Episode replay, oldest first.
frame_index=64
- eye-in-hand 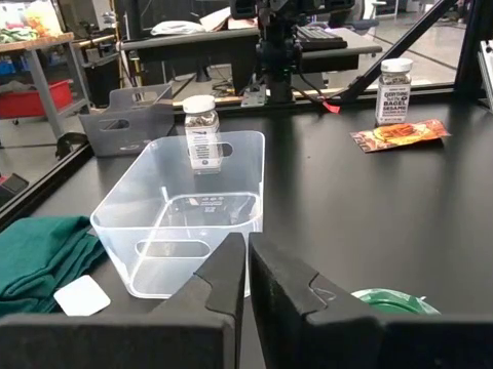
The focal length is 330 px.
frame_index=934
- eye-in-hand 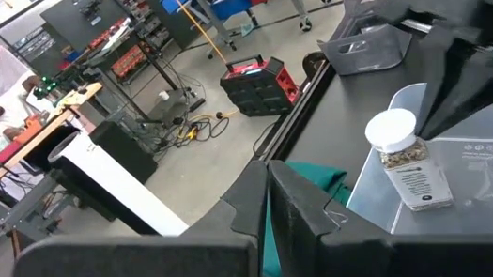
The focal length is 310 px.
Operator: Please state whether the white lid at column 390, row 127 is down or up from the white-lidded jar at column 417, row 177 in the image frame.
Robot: up
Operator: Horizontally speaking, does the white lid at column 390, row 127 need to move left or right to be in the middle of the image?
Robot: left
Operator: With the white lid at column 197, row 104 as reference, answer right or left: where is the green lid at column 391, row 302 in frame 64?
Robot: right
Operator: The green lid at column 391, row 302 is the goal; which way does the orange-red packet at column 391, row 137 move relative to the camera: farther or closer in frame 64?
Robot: closer
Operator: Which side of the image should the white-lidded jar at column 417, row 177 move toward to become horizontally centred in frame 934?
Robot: left
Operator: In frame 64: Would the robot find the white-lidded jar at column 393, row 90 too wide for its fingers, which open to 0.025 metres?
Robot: Yes.
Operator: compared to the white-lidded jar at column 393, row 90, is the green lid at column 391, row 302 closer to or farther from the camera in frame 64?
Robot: closer
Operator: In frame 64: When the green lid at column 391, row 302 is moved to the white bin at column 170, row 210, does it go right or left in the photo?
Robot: left
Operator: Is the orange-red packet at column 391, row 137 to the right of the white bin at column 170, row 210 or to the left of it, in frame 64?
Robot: right
